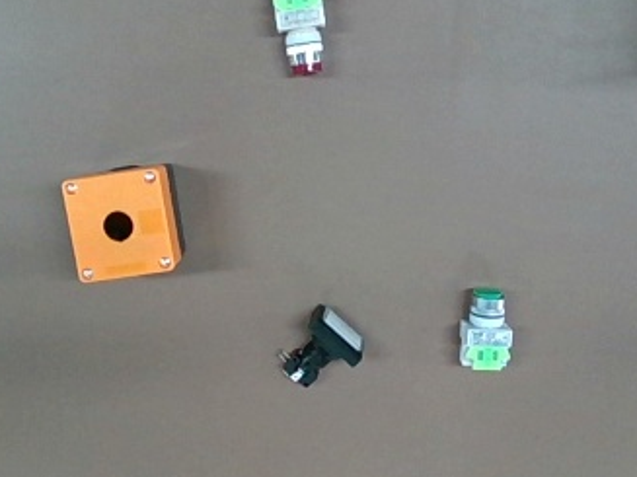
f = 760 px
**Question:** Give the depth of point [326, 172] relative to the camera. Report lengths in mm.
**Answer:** about 611 mm

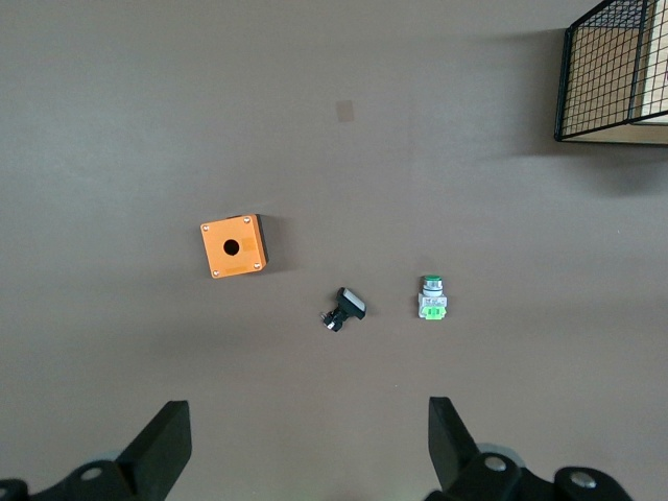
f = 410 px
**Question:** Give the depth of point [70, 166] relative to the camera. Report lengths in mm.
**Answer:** about 592 mm

